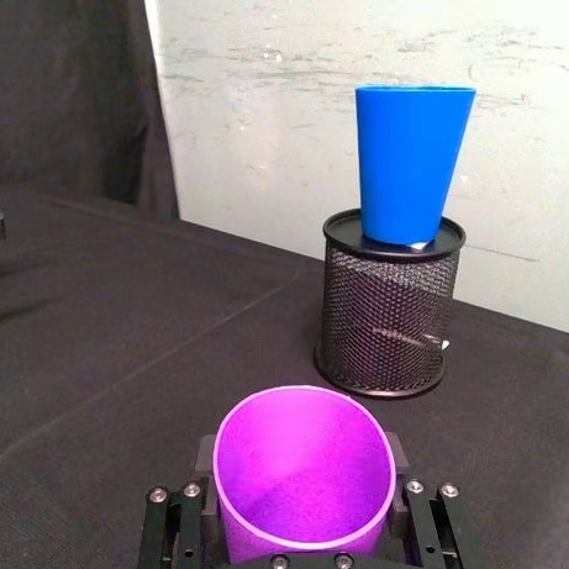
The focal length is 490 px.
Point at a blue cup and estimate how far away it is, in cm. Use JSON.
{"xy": [410, 126], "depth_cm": 24.4}
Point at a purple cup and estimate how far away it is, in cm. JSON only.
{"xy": [304, 463], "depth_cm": 17.0}
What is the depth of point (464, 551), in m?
0.120
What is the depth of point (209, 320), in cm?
39.5
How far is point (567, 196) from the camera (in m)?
0.574
